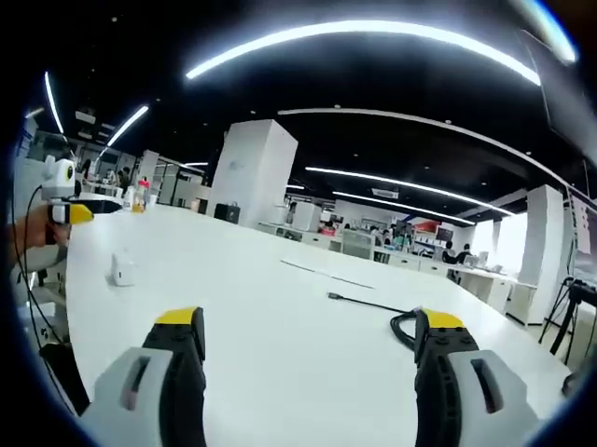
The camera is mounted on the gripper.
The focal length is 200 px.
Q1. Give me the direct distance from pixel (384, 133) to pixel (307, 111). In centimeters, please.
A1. 140.6cm

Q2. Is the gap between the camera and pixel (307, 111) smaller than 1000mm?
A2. No

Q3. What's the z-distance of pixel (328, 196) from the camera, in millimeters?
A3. 5270mm

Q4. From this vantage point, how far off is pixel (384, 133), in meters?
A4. 3.040m

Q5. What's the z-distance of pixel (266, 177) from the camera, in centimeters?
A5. 333.8cm

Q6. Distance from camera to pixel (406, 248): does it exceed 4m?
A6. Yes

